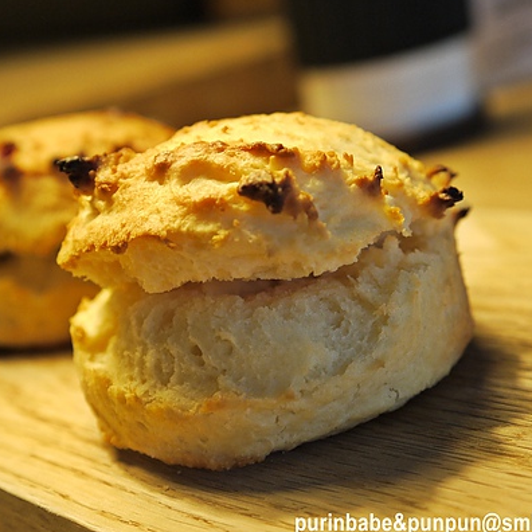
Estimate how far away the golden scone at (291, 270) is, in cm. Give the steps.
Opposite edges: (57, 262), (459, 262)
Actual size ≈ 7.2 cm
Apparent size = 459 - 57 = 402 px
Focal length ≈ 980 px
Depth = focal length * actual size / apparent size = 980 * 7.2 / 402 = 17.6 cm
